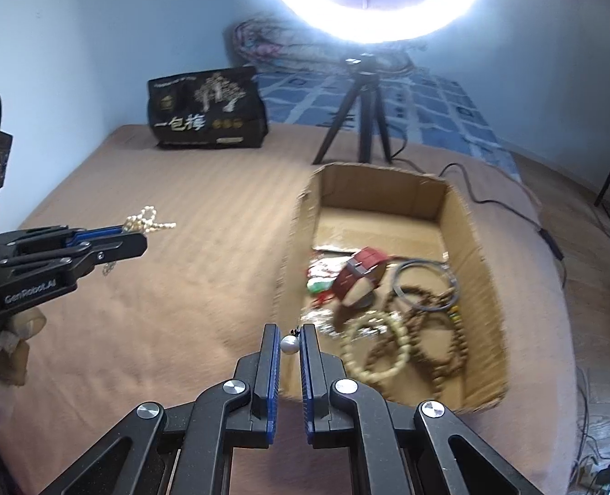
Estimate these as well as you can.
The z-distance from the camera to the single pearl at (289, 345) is 11 cm.
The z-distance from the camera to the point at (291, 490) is 15 cm.
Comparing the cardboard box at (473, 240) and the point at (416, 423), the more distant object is the cardboard box at (473, 240).
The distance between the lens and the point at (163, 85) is 42 cm.
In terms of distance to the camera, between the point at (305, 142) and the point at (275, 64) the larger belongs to the point at (275, 64).
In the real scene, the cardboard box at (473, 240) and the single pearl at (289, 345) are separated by 22 cm, point to point.
